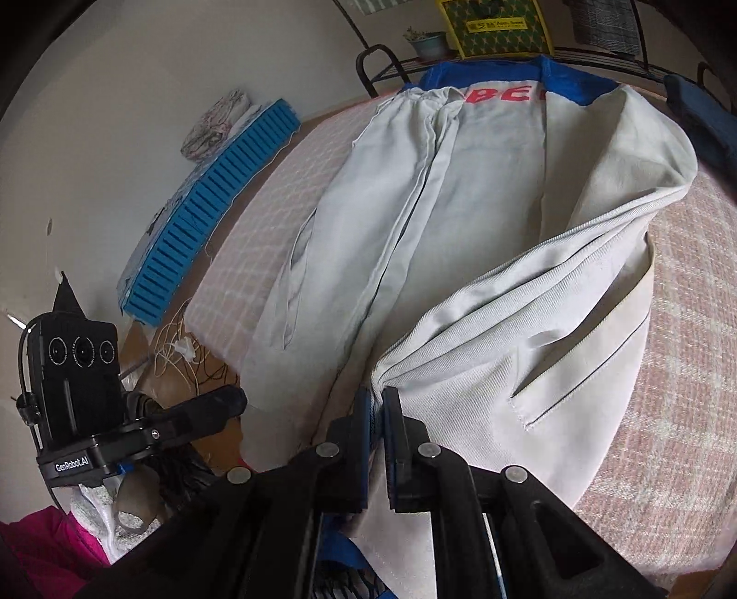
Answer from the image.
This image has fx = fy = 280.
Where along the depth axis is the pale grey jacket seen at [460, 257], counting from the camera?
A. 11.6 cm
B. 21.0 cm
B
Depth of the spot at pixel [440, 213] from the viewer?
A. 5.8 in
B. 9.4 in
B
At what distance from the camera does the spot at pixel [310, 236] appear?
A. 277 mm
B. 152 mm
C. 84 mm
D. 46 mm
A
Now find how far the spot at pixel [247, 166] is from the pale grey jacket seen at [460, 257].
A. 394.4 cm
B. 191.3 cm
B
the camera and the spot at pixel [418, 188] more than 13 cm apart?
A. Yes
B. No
A
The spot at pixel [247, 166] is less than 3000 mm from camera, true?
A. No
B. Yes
B
